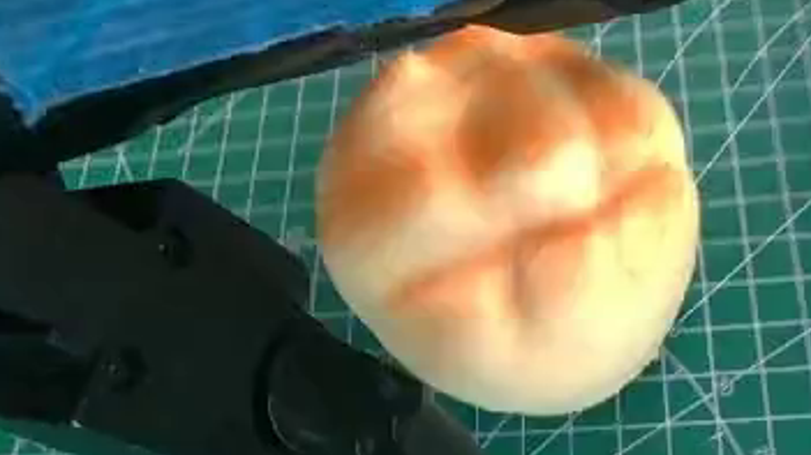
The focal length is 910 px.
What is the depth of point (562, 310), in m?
0.14
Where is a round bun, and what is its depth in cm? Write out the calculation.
Position in the image: (507, 218)
Opposite edges: (333, 129), (682, 304)
Apparent size = sqrt((682 - 333)^2 + (304 - 129)^2) = 390 px
Real size: about 6.5 cm
Depth = focal length * real size / apparent size = 910 * 6.5 / 390 = 15.2 cm
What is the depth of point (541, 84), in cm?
14.6
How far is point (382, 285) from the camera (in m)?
0.14
